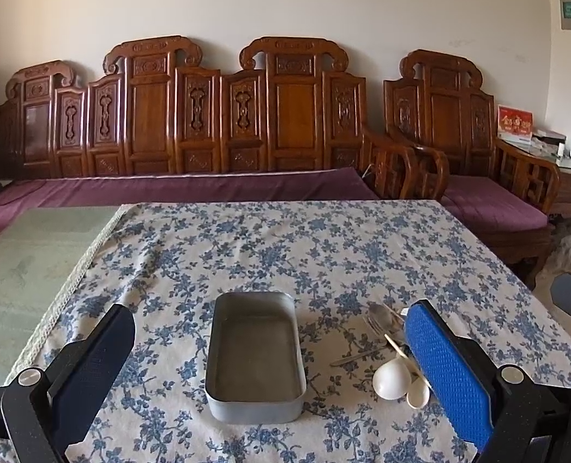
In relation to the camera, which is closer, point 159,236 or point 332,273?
point 332,273

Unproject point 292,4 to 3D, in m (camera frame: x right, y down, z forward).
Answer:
(0.046, -1.094, 1.352)

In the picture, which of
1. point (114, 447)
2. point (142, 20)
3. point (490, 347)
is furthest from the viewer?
point (142, 20)

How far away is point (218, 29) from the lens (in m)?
1.384

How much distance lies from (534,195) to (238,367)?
157.5 centimetres

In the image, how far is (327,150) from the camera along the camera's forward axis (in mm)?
1574

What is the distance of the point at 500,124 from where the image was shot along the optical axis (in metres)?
1.587

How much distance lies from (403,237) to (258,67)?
43.70 inches

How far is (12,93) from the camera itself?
52.24 inches

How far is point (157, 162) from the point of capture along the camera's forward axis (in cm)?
152.2

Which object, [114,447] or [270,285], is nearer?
[114,447]

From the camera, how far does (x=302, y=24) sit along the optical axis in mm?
1403

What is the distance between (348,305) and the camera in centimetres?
58.9

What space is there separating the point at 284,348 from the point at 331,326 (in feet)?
0.306

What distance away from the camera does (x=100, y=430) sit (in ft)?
1.082

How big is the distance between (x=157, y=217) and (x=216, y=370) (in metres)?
0.549

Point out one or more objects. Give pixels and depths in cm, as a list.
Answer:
- blue-flowered tablecloth [298, 255]: 73.4 cm
- empty rectangular metal tin [254, 358]: 47.4 cm

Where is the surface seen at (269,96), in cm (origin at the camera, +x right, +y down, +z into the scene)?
(-7.1, -63.3, 148.8)
